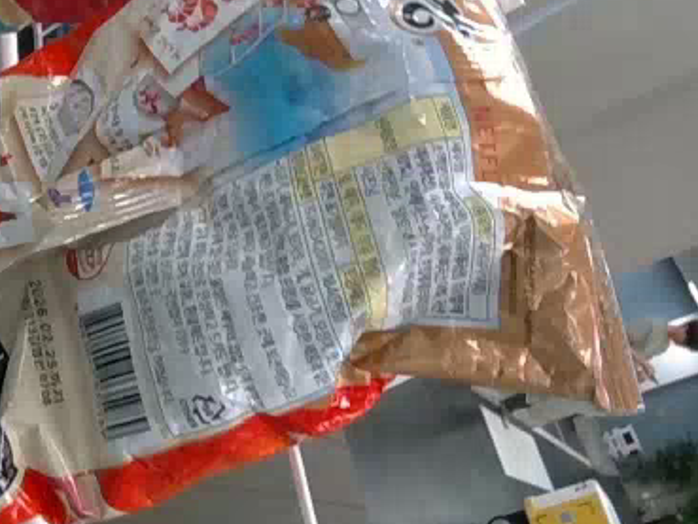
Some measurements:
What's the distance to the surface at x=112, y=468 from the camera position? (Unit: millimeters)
about 169 millimetres
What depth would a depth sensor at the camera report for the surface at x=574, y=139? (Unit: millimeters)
about 1330 millimetres
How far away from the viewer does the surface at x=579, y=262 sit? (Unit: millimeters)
about 174 millimetres
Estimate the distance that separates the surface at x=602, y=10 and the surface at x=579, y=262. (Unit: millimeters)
about 1320 millimetres
